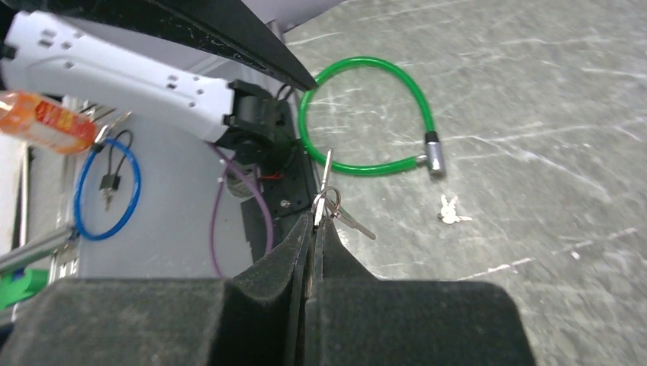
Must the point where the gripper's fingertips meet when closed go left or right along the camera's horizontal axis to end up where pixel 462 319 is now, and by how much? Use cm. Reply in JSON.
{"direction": "right", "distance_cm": 1.8}

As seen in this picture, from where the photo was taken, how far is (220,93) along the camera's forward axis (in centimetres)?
38.3

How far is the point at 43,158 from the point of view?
2.286 meters

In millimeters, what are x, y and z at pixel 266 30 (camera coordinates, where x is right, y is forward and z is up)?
(-33, 171, 78)

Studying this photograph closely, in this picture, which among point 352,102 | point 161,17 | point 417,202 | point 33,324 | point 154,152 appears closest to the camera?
point 33,324

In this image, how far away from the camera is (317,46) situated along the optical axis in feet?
1.916

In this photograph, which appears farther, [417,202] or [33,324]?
[417,202]

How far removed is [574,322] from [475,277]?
0.320ft

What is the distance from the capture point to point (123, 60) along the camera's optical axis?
32.7 centimetres

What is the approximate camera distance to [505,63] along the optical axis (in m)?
0.444

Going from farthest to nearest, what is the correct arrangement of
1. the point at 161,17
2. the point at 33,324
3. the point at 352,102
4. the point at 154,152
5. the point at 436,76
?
1. the point at 154,152
2. the point at 352,102
3. the point at 436,76
4. the point at 161,17
5. the point at 33,324

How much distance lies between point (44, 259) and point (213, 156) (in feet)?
1.451

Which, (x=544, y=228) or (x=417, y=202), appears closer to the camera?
(x=544, y=228)

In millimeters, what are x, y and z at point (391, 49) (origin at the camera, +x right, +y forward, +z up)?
(98, 521, 208)

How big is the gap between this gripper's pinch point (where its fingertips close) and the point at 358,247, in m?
0.299

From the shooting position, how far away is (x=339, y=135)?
50.5 cm

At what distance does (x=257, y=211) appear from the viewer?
50.7cm

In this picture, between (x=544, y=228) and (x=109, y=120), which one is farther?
(x=109, y=120)

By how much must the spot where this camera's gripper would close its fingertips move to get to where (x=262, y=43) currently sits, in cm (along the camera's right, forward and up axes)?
(-2.7, 1.0, 8.5)

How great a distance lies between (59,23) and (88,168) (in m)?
0.499

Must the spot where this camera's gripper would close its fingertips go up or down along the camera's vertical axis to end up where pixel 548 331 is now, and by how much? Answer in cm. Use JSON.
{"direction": "down", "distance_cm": 13.4}

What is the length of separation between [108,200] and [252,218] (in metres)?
0.348

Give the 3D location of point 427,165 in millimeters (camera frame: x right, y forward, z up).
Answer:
(130, 437, 21)

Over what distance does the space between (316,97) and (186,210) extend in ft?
0.957

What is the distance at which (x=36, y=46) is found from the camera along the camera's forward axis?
0.933 feet

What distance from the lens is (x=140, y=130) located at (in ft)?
2.248

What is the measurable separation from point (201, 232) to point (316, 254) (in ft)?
1.606
